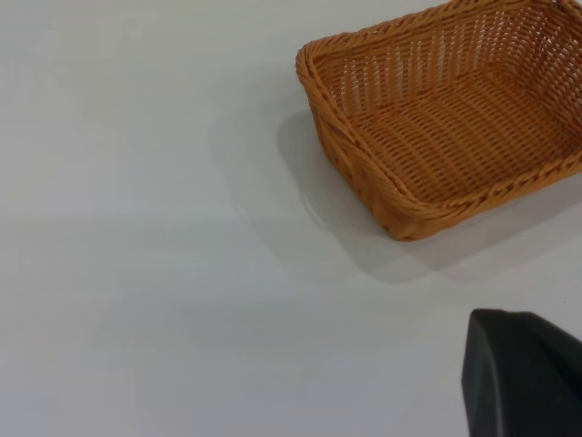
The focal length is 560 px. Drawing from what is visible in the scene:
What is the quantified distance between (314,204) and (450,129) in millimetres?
165

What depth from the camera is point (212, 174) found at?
51.9 cm

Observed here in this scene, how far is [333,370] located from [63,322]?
0.706 ft

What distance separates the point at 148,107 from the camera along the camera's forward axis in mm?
554

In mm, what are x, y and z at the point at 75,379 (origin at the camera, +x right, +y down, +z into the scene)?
(-165, 115, 420)

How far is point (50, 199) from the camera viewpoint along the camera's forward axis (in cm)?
49.9

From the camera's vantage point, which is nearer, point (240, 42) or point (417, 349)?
point (417, 349)

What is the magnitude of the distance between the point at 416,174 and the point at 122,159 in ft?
0.905

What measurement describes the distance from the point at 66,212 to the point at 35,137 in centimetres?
9.1

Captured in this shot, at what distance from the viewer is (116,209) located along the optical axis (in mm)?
497

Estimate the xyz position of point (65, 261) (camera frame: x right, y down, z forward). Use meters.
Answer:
(-0.193, 0.030, 0.470)

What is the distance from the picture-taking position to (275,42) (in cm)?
60.1

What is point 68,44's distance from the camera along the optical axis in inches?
23.14

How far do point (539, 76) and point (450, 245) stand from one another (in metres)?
0.223

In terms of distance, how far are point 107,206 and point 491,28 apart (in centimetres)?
41.0

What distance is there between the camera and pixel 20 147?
525mm

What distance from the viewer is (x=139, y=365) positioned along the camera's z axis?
0.426 metres

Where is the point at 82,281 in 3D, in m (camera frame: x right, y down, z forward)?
(-0.177, 0.046, 0.461)

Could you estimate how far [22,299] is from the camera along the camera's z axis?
1.482ft
